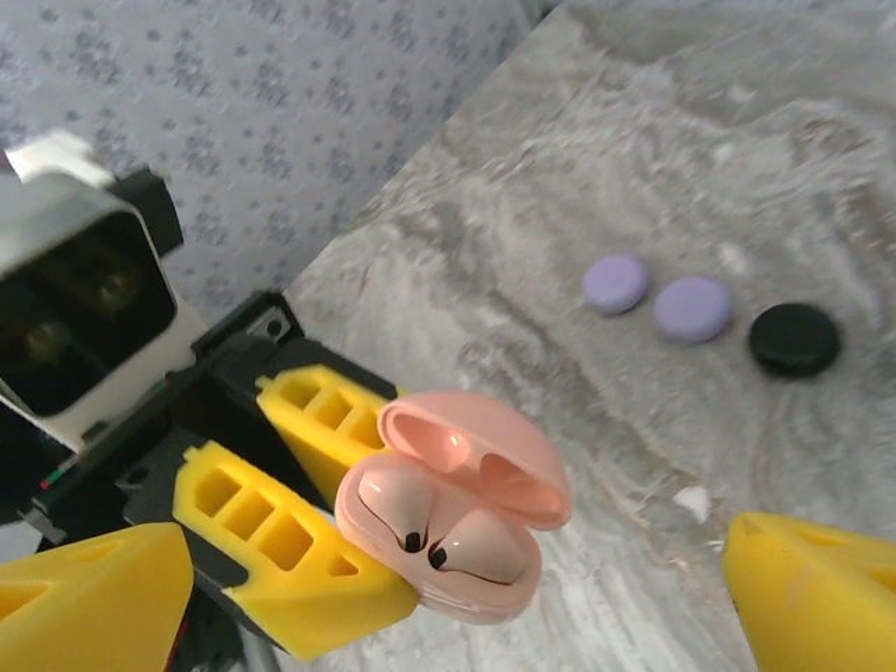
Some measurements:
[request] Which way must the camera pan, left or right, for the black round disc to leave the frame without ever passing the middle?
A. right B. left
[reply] B
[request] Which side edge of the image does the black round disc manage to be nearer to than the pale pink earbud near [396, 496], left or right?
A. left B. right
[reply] B
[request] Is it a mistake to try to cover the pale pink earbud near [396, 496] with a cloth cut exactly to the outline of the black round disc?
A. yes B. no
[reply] B
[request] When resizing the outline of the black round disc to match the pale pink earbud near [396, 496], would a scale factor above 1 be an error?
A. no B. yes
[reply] B
